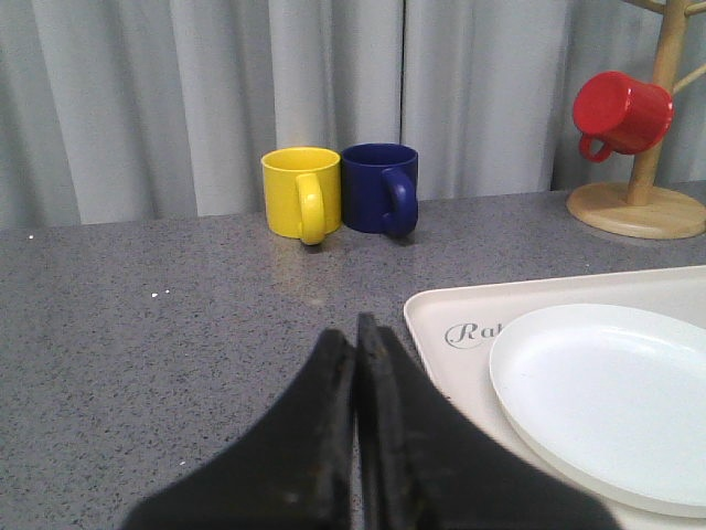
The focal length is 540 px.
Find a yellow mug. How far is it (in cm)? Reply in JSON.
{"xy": [300, 176], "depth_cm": 56.6}
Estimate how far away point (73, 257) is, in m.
0.577
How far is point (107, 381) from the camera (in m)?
0.395
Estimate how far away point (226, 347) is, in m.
0.427
